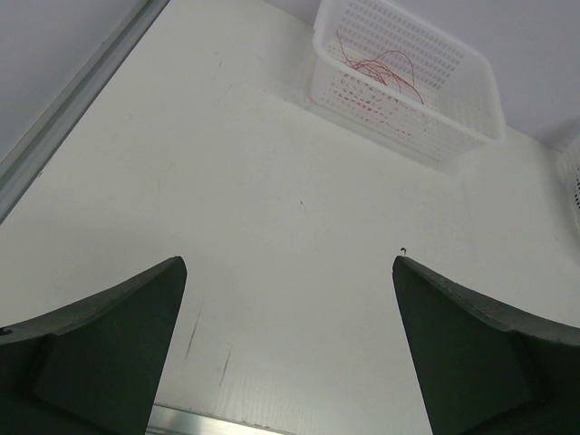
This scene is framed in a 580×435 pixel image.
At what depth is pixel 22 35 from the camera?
37.3 centimetres

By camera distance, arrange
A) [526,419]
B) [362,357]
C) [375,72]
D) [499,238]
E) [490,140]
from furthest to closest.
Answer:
[375,72] → [499,238] → [490,140] → [362,357] → [526,419]

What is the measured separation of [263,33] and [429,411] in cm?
66.2

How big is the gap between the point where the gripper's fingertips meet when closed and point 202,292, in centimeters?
26.1

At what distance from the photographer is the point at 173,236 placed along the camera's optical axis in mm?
401

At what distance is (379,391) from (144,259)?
0.989ft

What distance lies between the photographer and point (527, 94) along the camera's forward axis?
0.752 metres

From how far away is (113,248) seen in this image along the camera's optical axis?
1.220 ft

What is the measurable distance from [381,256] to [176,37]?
1.499 ft

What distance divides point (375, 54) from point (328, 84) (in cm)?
24.8

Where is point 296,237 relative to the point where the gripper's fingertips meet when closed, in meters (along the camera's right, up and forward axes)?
(0.007, -0.002, 0.311)

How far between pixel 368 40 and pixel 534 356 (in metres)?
0.745

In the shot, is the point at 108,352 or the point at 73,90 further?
the point at 73,90

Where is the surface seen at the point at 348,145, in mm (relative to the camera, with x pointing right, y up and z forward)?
(91, 126, 577)

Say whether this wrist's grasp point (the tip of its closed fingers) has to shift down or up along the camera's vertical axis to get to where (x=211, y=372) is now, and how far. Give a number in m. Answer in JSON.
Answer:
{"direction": "down", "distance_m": 0.131}

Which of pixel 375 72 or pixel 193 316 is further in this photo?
pixel 375 72

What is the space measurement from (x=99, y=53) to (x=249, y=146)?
10.14 inches

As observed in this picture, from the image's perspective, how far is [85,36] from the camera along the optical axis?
0.488 metres

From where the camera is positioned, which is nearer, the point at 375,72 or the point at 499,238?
the point at 499,238

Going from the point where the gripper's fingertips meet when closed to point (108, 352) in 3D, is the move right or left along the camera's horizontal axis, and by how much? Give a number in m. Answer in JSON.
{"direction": "left", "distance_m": 0.044}

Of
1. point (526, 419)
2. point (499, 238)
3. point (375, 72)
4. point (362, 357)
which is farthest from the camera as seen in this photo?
point (375, 72)

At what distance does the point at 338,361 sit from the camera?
1.329ft

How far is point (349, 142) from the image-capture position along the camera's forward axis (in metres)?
0.581

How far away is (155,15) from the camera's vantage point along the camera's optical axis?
572mm

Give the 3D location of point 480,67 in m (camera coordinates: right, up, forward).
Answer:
(0.364, 0.301, 0.680)

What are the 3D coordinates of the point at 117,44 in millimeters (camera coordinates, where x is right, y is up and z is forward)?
(-261, 266, 524)

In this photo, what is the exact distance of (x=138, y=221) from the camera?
15.51 inches
